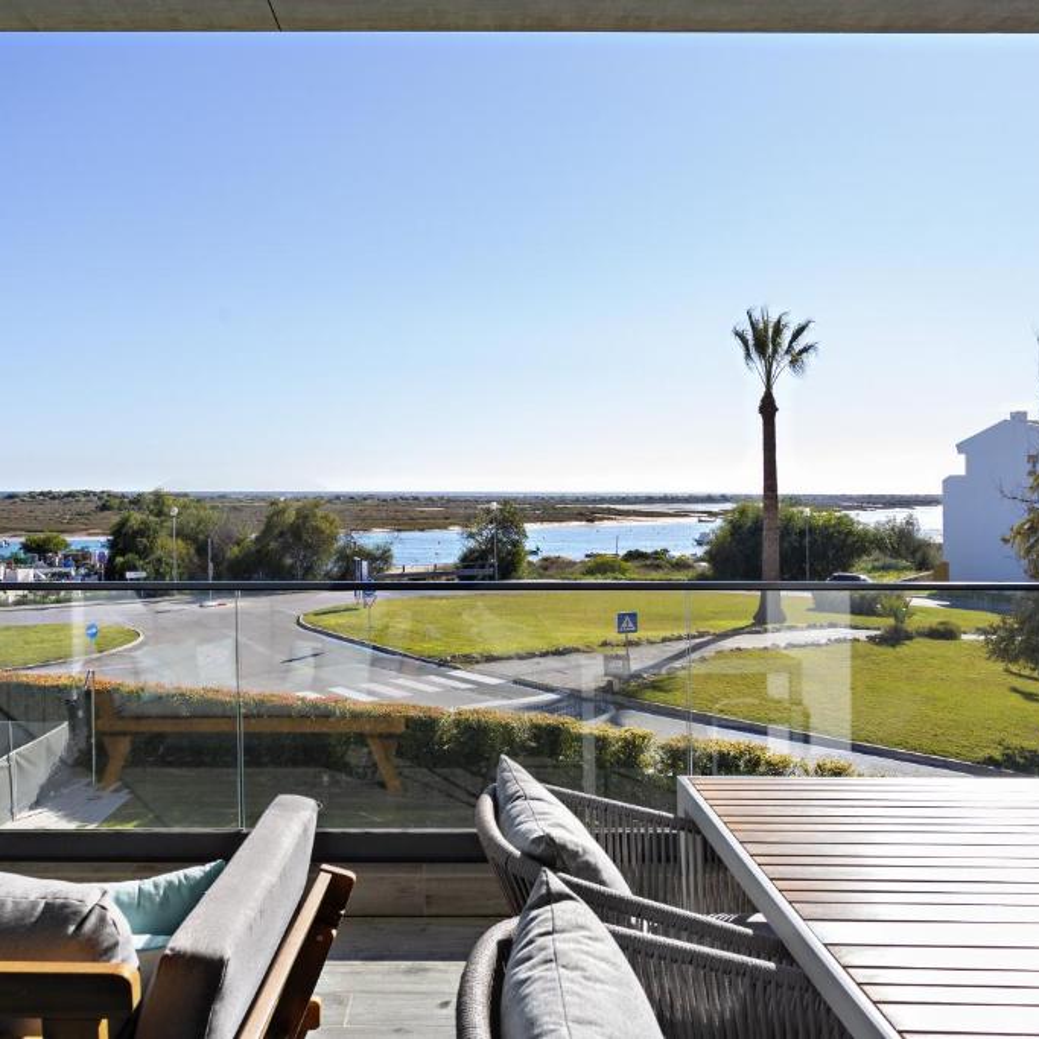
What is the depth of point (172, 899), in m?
1.635
